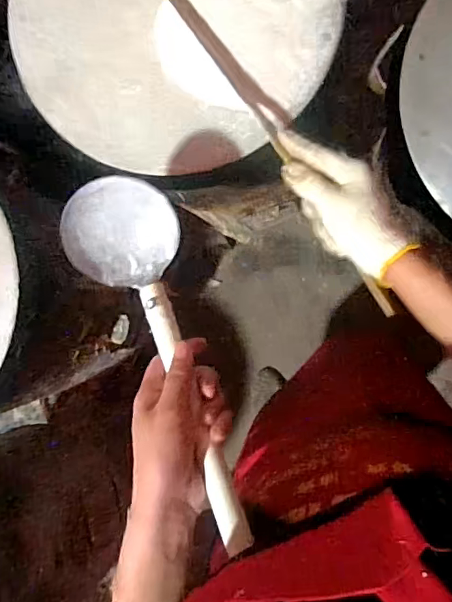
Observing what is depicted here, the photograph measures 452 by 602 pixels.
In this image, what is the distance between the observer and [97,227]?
1.473ft

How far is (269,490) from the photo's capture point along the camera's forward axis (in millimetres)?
453

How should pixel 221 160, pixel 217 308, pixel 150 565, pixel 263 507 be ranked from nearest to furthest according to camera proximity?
pixel 150 565 → pixel 263 507 → pixel 221 160 → pixel 217 308

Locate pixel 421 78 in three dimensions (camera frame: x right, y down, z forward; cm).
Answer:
(20.9, -23.6, 51.5)

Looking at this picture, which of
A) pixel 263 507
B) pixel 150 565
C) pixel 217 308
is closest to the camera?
pixel 150 565

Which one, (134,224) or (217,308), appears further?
(217,308)

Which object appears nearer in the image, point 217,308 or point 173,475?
point 173,475

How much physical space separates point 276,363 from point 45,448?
613mm

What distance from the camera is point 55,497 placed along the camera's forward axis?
0.99 meters

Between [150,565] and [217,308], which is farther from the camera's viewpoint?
[217,308]

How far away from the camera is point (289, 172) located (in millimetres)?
471

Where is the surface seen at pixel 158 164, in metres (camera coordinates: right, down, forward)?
(-0.069, -0.148, 0.551)

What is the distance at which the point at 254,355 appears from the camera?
138.0 cm

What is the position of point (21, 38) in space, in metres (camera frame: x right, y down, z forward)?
(-0.227, -0.298, 0.585)

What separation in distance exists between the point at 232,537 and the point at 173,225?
0.830 ft

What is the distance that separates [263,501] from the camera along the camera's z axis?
44.4 centimetres

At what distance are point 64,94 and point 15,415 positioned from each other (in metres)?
1.13

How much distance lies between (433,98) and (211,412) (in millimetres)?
401

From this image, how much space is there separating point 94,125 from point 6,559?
74.5 centimetres

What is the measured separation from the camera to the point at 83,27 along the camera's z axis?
57.3 cm

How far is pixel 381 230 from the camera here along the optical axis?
1.414 feet

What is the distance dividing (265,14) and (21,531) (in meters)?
0.91

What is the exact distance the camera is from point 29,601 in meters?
0.88
